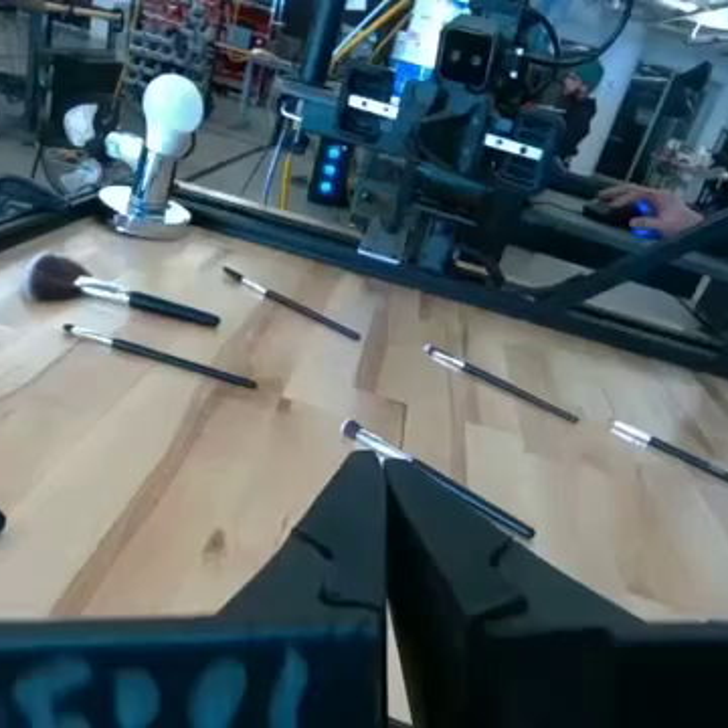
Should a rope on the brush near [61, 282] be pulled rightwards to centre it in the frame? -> yes
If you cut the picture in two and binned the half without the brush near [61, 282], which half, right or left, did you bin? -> right
